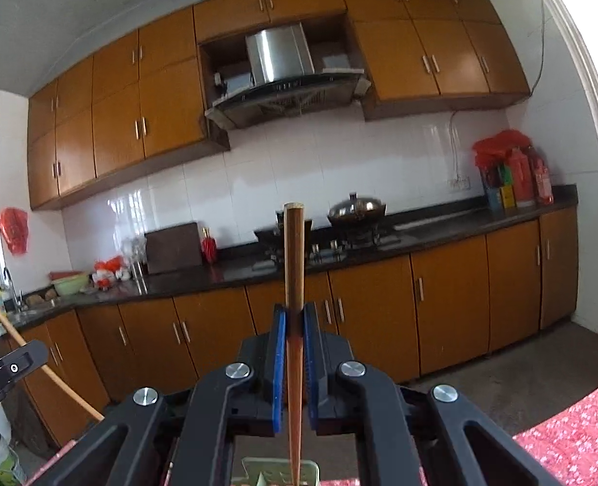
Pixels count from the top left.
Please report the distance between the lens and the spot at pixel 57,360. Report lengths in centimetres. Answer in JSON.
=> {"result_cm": 116}
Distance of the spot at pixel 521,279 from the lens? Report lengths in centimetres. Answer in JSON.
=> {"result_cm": 122}
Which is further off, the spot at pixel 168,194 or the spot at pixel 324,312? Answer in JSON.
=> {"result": "spot at pixel 168,194"}
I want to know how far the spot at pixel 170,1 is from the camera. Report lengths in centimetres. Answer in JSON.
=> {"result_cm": 140}
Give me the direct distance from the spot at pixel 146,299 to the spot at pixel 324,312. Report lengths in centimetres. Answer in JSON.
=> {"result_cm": 89}
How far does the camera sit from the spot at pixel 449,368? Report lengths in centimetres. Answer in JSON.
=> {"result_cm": 137}
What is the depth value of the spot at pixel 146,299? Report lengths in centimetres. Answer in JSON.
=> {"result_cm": 136}
